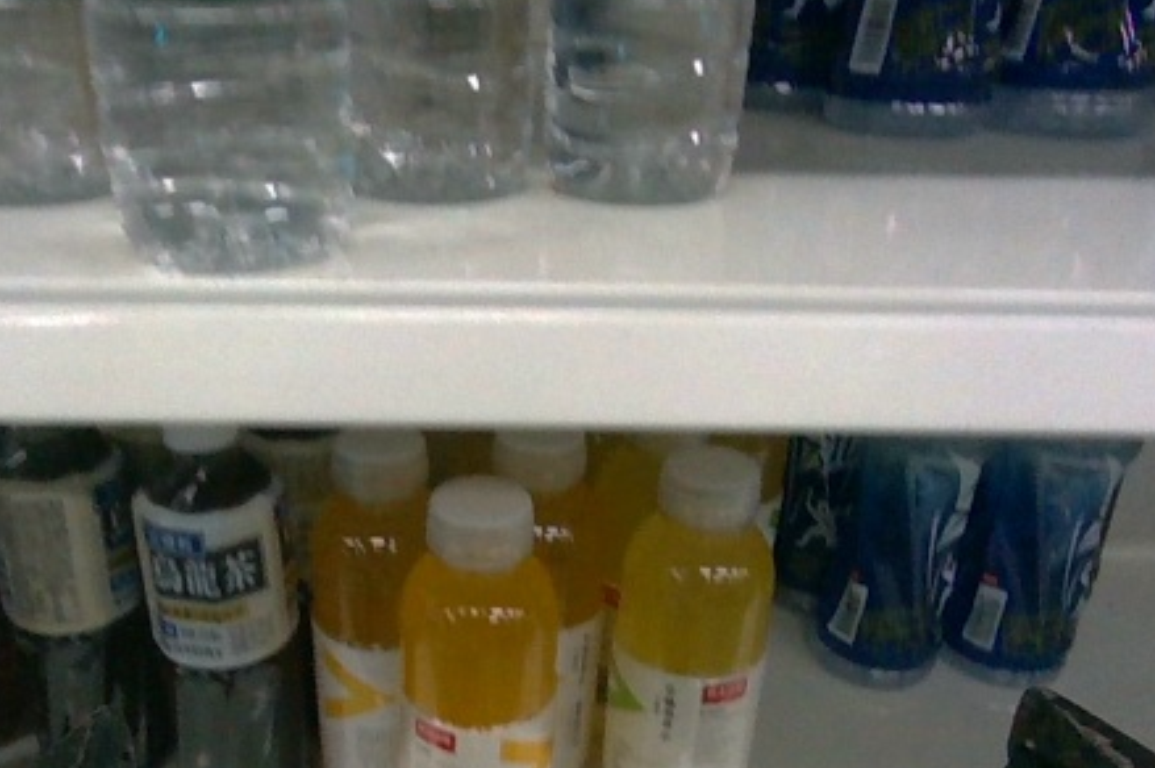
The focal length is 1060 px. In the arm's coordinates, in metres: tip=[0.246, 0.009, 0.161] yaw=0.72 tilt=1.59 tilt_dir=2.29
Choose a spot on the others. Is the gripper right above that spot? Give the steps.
Others: pixel (643, 40)
Where the gripper would land: below the image
Error right in the image ≈ 0.039 m
Error up in the image ≈ 0.263 m
Image right, in the arm's axes = (cos(yaw), sin(yaw)) = (cos(0.72), sin(0.72)) = (0.752, 0.659)
Image up, in the arm's axes = (-sin(yaw), cos(yaw)) = (-0.659, 0.752)
Move = error right · image right + error up · image up = 0.039 · (0.752, 0.659) + 0.263 · (-0.659, 0.752) = (-0.144, 0.223) m
Goal = tip + move = (0.246, 0.009) + (-0.144, 0.223) = (0.102, 0.232) m
Length of the move = √((-0.144)² + 0.223²) = 0.265 m
Lined up (within 0.02 m)? 0.265 ≥ 0.02, so no
